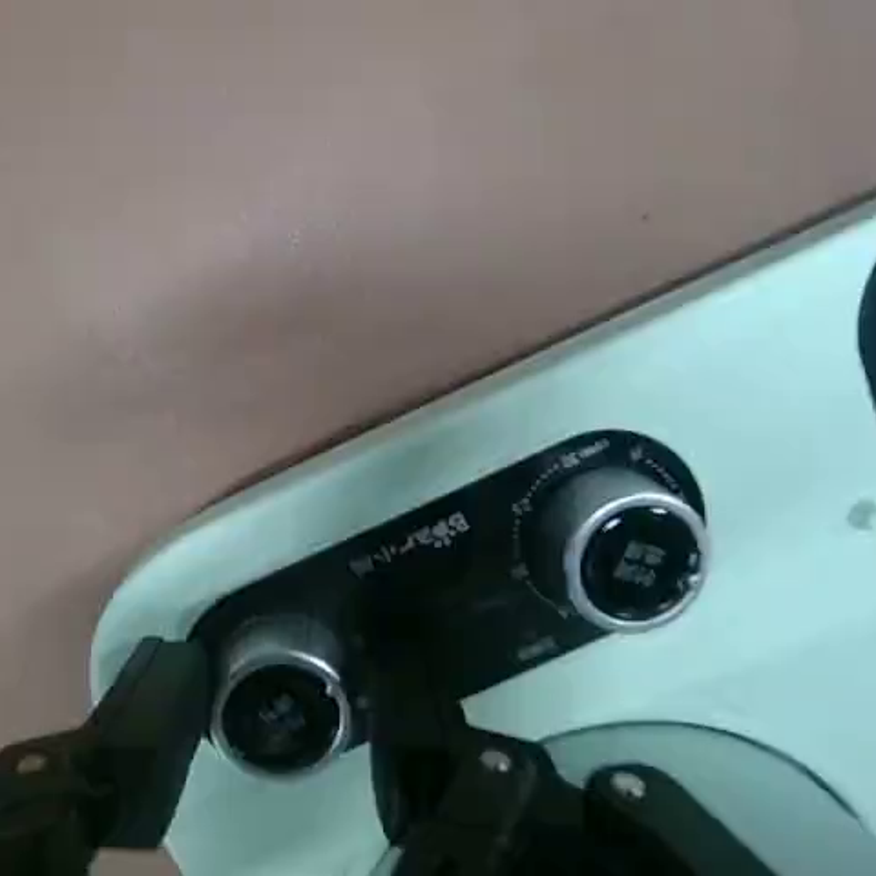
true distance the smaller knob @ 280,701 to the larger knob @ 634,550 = 8 cm
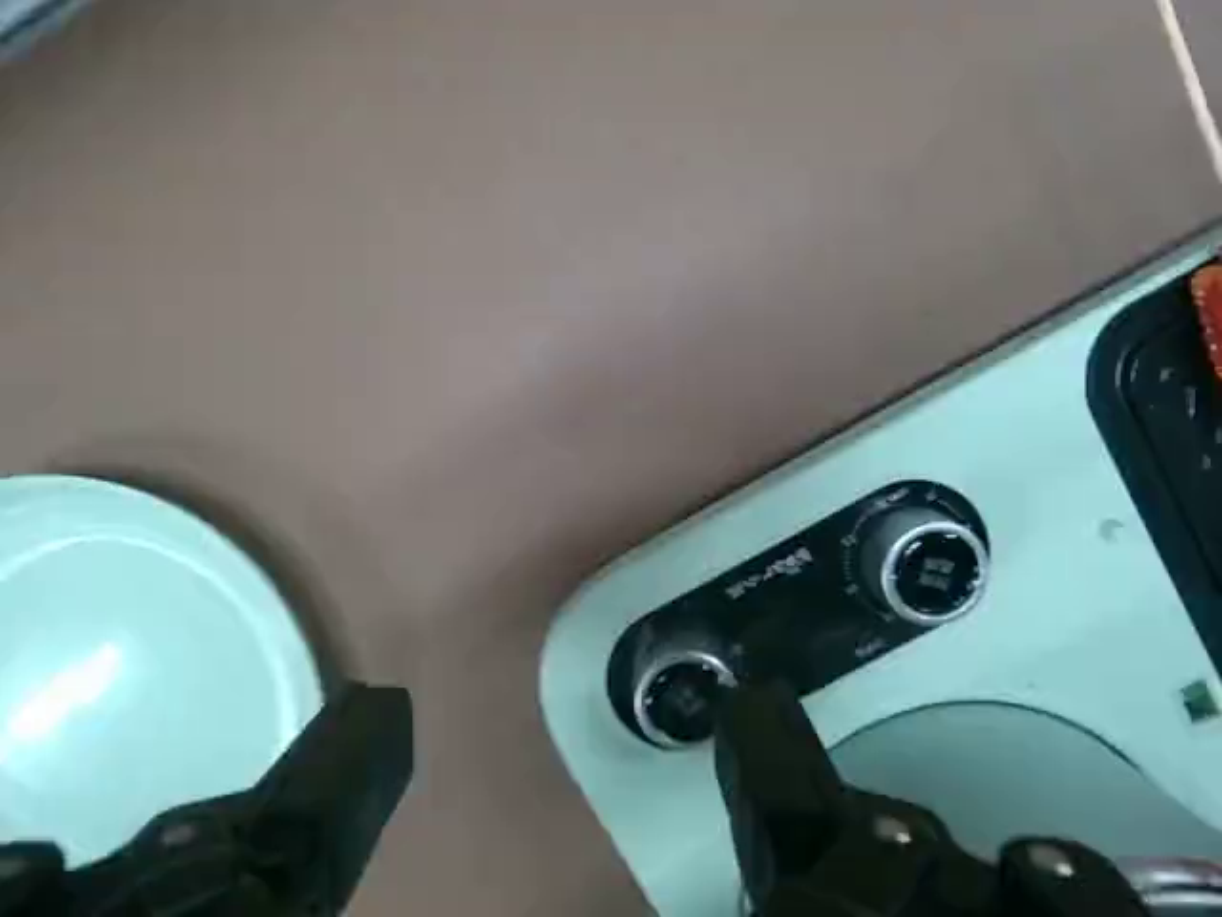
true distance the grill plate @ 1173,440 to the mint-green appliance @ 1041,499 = 4 cm
